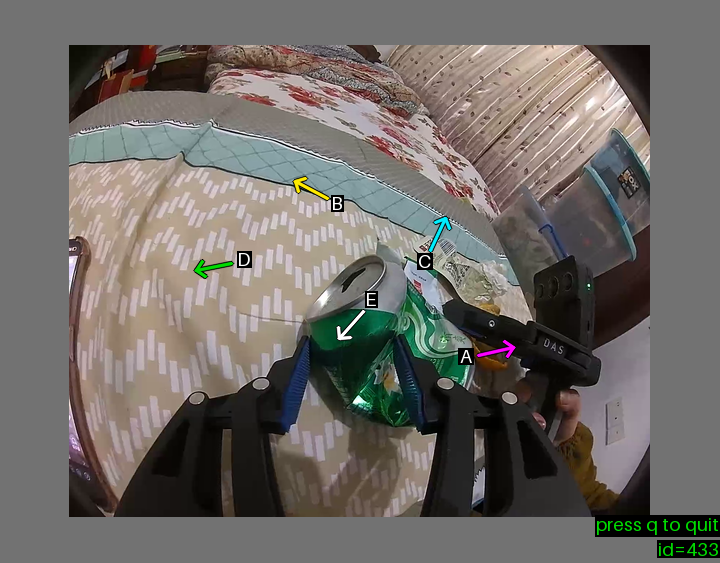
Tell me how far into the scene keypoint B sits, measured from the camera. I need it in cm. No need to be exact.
Roughly 19 centimeters

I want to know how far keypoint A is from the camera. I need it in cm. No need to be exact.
Roughly 13 centimeters

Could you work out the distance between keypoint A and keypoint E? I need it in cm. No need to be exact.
Roughly 13 centimeters

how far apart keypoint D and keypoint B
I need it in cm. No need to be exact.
Roughly 13 centimeters

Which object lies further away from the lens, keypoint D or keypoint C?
Keypoint C

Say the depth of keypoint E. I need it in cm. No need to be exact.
Roughly 11 centimeters

